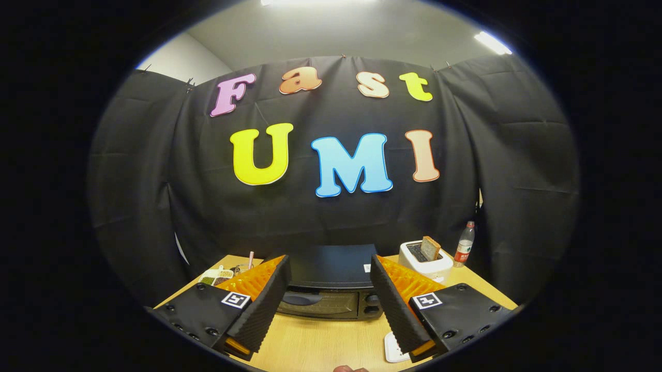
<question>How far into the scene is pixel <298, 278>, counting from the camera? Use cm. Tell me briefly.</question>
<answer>In this image, the depth of pixel <298, 278> is roughly 31.8 centimeters.</answer>
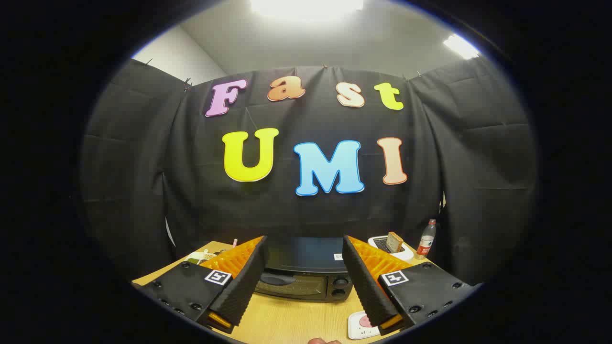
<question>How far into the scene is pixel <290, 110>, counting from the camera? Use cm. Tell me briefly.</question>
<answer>In this image, the depth of pixel <290, 110> is roughly 82.1 centimeters.</answer>
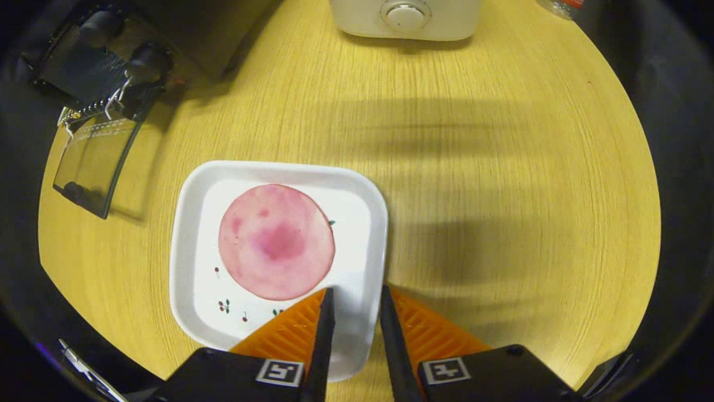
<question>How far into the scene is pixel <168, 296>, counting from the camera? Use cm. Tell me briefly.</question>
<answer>In this image, the depth of pixel <168, 296> is roughly 15.3 centimeters.</answer>
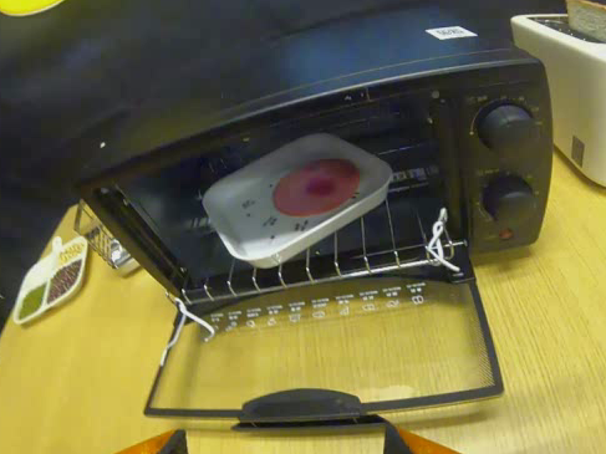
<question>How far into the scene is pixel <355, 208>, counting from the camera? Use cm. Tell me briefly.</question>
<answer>In this image, the depth of pixel <355, 208> is roughly 30.1 centimeters.</answer>
